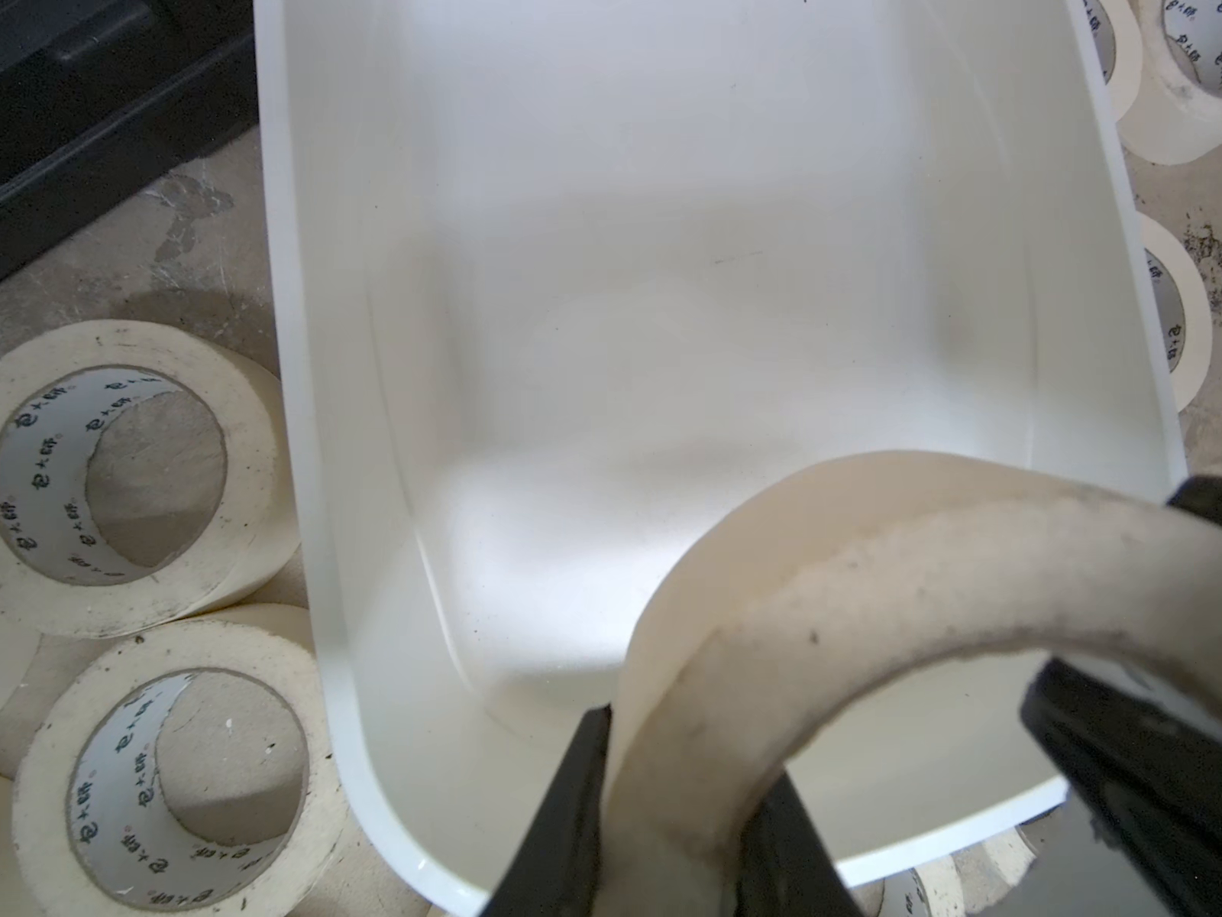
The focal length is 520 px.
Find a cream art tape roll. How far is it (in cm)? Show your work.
Location: (1181, 297)
Endpoints: (1167, 230), (1199, 390)
Size in the image = √((1199 - 1167)² + (390 - 230)²) = 163 px
Physical size ≈ 8.8 cm
Distance = focal length · physical size / size in the image = 520 · 8.8 / 163 = 28.1 cm
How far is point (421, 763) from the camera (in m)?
0.171
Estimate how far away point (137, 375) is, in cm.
21.1
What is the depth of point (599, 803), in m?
0.073
